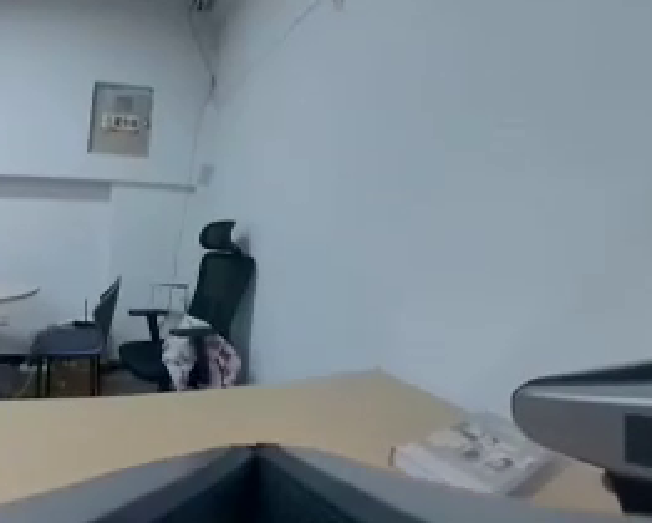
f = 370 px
How far is the spot at (297, 31) from where the picture was taken? Report lengths in m.
1.66

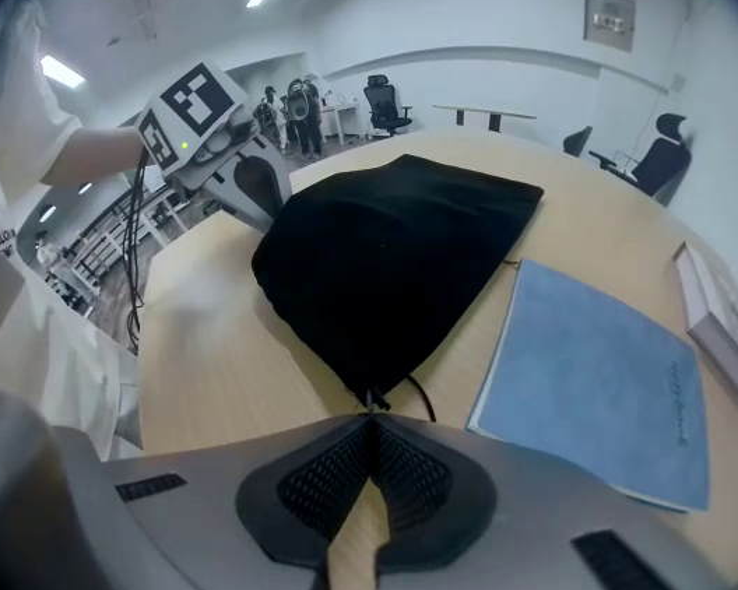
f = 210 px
How far is the spot at (396, 122) from where the picture was taken? Report lengths in m.
2.74

